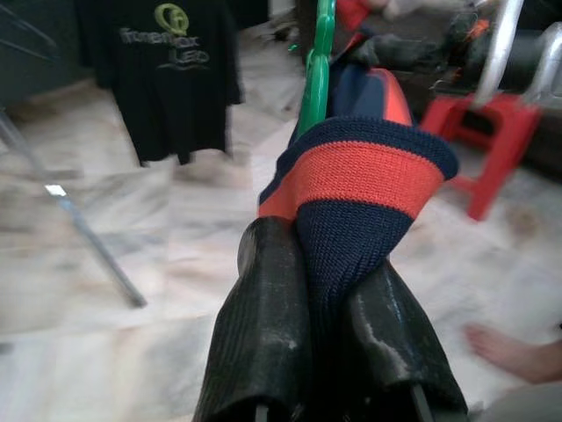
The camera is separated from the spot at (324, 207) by 6.7 cm.
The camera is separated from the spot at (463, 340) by 94.3 cm.
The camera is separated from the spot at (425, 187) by 6.8 cm.
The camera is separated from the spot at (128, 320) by 95.2 cm.
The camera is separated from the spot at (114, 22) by 87.8 cm.
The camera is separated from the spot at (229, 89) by 101.4 cm.
